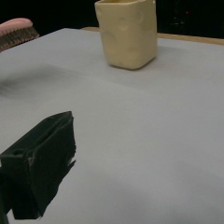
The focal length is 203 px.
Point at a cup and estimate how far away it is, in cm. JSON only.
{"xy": [127, 32], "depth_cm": 31.9}
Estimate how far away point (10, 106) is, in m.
0.312
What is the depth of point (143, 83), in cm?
32.6
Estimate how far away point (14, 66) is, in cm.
43.9
